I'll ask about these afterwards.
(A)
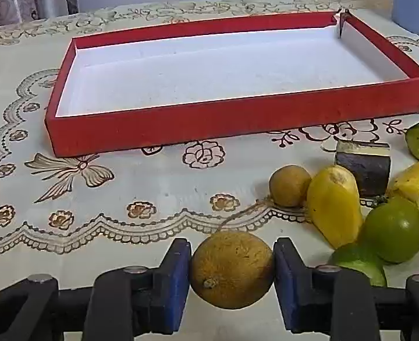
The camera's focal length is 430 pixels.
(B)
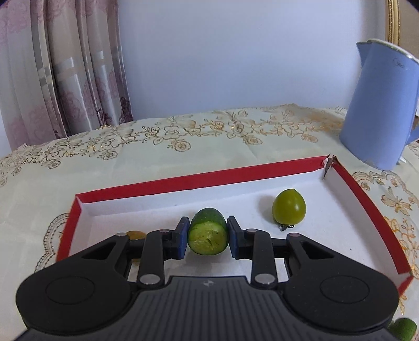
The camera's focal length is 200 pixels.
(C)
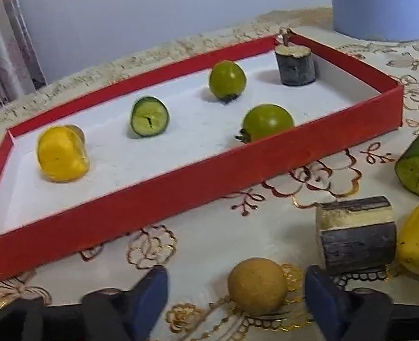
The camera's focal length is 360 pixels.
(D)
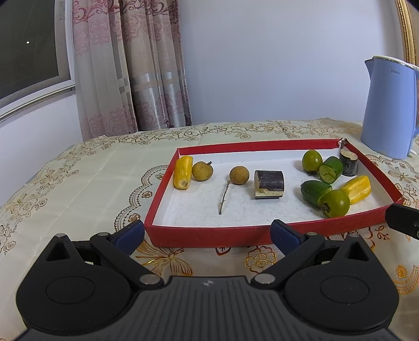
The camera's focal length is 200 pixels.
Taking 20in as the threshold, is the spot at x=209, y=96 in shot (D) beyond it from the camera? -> yes
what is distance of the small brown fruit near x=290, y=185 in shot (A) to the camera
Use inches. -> around 10.2in
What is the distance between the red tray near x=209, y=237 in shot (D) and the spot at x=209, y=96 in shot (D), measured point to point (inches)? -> around 44.5in
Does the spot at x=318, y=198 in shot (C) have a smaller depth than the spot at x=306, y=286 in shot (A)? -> no
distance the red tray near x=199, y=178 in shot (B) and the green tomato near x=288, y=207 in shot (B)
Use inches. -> around 3.7in
